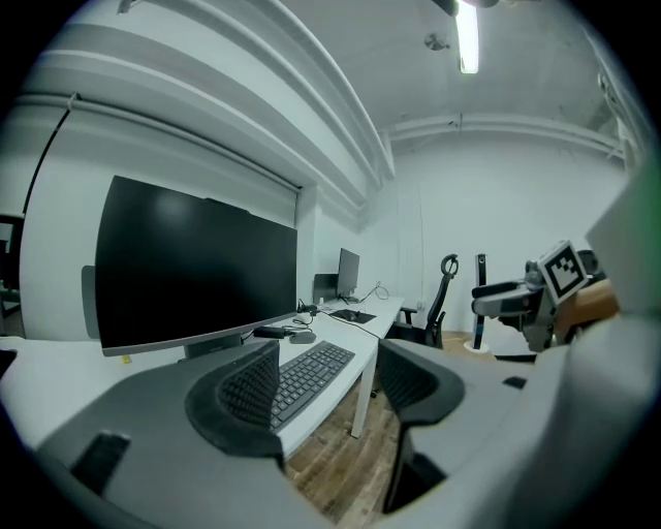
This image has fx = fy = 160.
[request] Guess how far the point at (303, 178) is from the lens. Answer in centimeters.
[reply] 123.3 cm.
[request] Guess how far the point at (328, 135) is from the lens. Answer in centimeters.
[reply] 124.4 cm.
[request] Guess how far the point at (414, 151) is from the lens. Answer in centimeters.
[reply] 184.8 cm.
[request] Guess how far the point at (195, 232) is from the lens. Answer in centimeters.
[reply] 28.0 cm.
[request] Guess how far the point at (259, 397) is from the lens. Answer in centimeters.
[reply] 6.3 cm.
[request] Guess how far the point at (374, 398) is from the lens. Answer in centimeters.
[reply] 103.4 cm.
